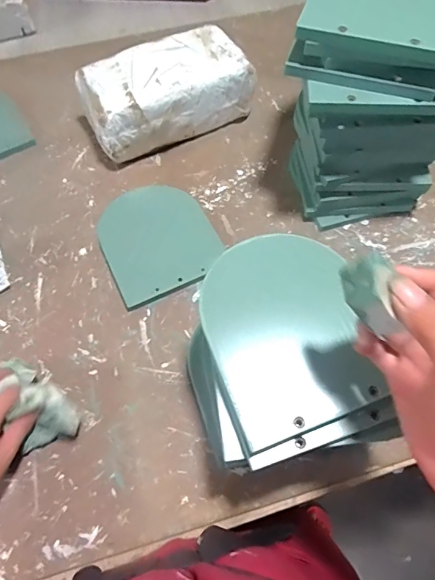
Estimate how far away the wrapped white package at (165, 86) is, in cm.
61.3
